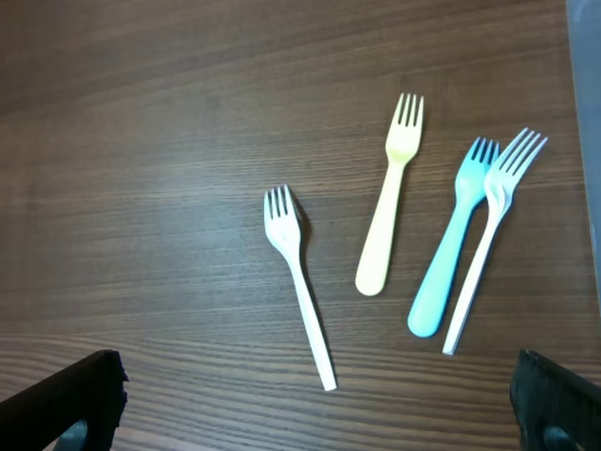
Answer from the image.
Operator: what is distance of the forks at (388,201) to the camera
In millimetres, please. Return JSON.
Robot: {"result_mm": 314}
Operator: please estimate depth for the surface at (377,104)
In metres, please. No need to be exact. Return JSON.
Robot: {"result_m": 0.34}
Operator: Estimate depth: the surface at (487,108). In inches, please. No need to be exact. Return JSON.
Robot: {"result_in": 12}
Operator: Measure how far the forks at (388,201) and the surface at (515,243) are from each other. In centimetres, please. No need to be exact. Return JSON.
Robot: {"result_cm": 10}
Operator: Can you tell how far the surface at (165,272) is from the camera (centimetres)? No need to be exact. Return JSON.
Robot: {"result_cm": 37}
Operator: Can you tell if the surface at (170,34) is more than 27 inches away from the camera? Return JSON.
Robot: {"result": false}
